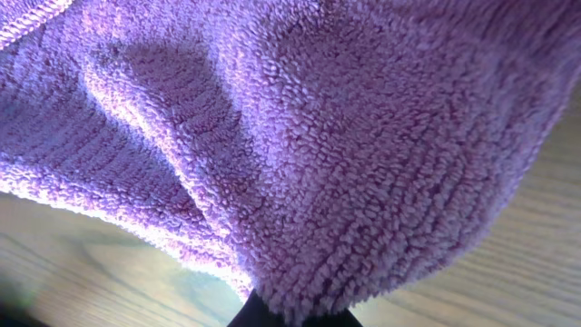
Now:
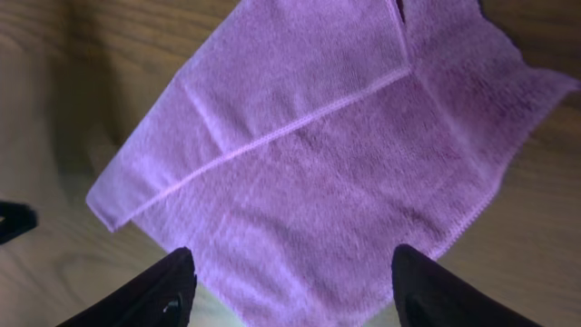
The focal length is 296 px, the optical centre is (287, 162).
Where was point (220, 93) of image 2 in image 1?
out of view
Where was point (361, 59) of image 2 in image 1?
out of view
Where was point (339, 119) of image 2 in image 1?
out of view
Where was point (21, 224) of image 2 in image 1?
moved
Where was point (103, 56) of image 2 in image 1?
out of view
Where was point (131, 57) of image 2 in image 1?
out of view
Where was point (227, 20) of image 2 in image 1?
out of view
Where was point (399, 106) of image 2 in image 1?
out of view
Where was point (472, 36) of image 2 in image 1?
out of view
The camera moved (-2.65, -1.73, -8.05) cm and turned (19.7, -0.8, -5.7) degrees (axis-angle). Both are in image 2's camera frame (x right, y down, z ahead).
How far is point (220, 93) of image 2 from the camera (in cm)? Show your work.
In image 1: out of view, so can't triangulate
Depth by eye ≈ 22.5 cm
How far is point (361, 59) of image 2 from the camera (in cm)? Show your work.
In image 1: out of view, so can't triangulate
Depth by eye ≈ 19.1 cm
